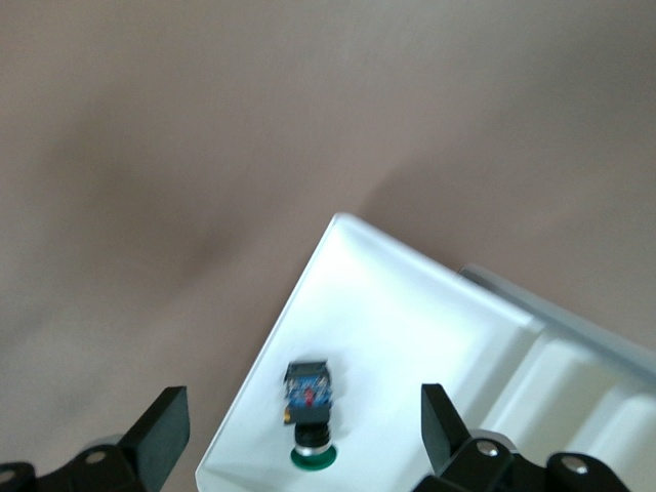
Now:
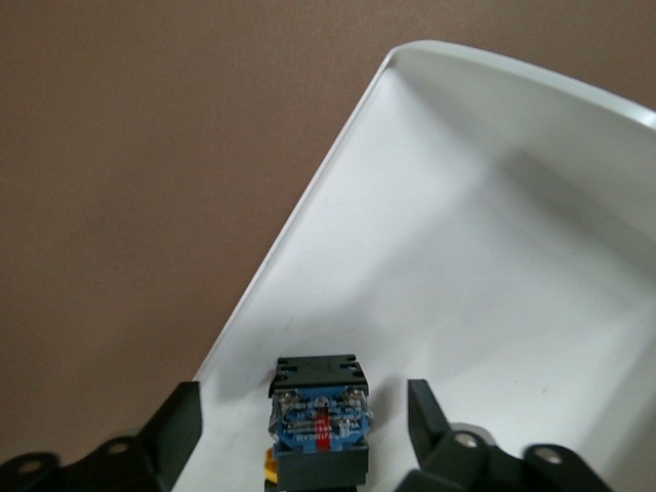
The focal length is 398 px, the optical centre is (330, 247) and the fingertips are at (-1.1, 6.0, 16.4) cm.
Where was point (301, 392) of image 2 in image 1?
[299, 379]
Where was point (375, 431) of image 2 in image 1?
[339, 401]
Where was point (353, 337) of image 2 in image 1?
[323, 353]
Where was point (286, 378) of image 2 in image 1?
[292, 373]
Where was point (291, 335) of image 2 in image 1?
[294, 351]
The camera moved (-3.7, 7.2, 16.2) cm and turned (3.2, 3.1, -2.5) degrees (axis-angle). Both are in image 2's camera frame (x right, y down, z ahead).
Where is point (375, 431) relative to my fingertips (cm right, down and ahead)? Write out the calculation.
In image 1: (339, 401)
Lens distortion: small
With the camera's turn undone = (339, 401) rotated by (-3.2, -3.1, 2.5) degrees = (310, 427)
Shift in x = 310 − 375 = -65 px
Pixels from centre = 310 − 330 = -20 px
Depth = (focal length × move right − pixels from centre × move ahead) / shift = (398 × (-3.7) − (-20) × 16.2) / (-65) = (-1472.6 − (-324)) / (-65) = -1148.6 / (-65) = 17.7 cm
Right of the camera = (x − centre x) × depth / focal length = (375 − 330) × 17.7 / 398 = 2.0 cm
Down from the camera = (y − centre y) × depth / focal length = (431 − 247) × 17.7 / 398 = 8.2 cm
Offset = (right, down, depth) − fingertips = (2.0, 8.2, 17.7) − (-1.1, 6.0, 16.4) = (3.1, 2.2, 1.3) cm
Between the fingers? no
